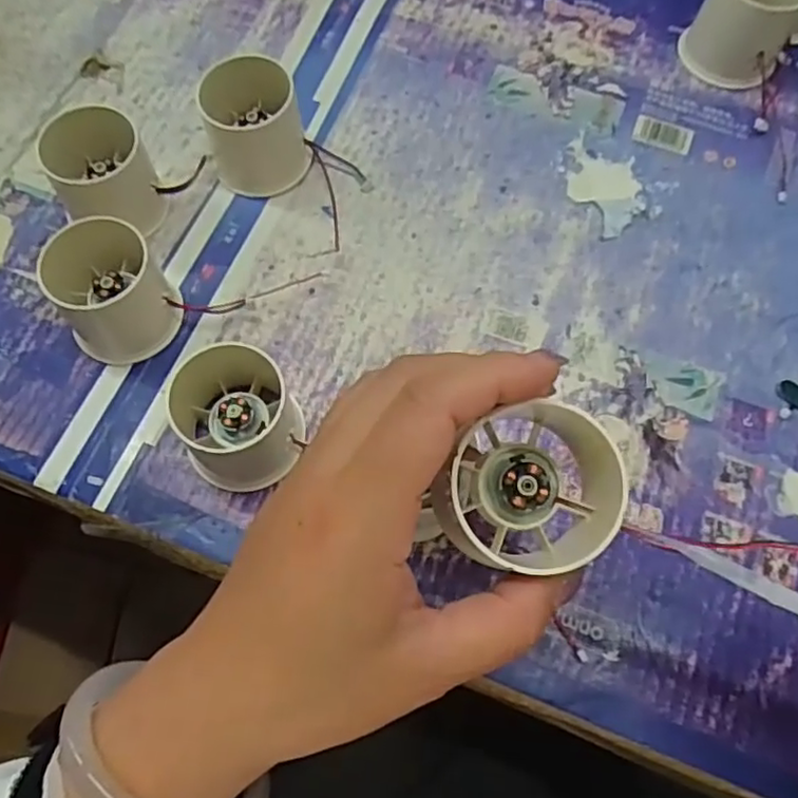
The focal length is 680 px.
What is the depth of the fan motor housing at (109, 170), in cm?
35.4
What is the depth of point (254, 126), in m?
0.349
